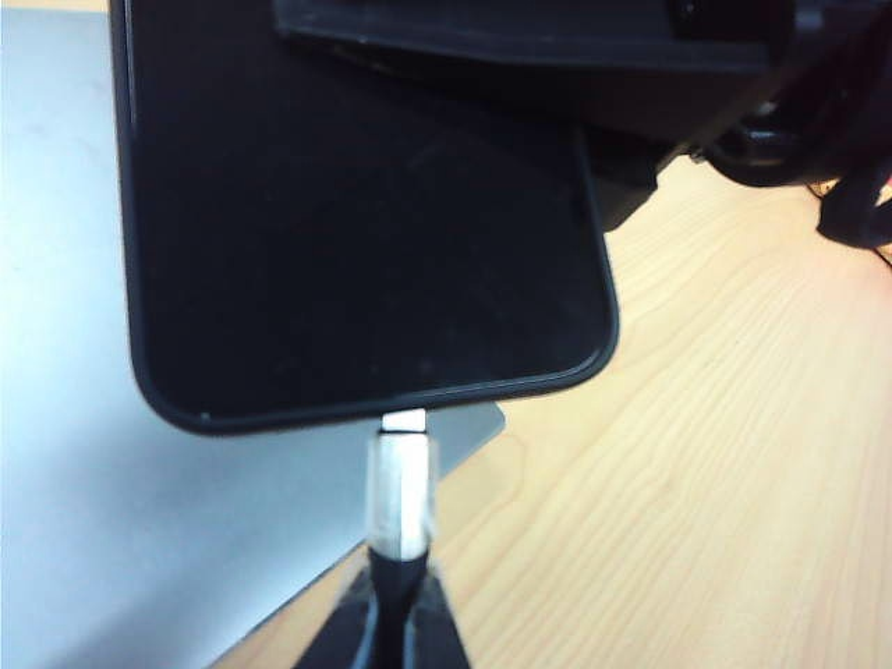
Q1. Along the gripper's pointing direction, would the phone lie beyond a 50 millimetres advance?
A1. no

Q2. From the wrist camera's point of view, how high or low is the phone relative to the gripper's aim? Say it as you would aloud.
A2. up by forty-three millimetres

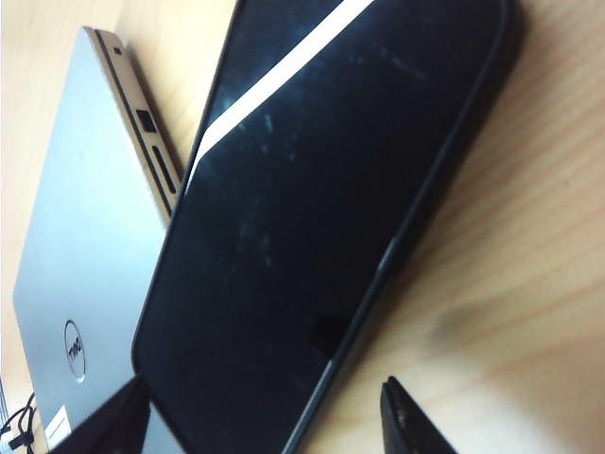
Q3. Along the gripper's pointing direction, would the white sticker lie beyond a 57 millimetres advance?
A3. yes

Q4. From the wrist camera's point of view, how high or low is the white sticker relative to the gripper's aim? Say it as you would aloud.
A4. down by two hundred thirty millimetres

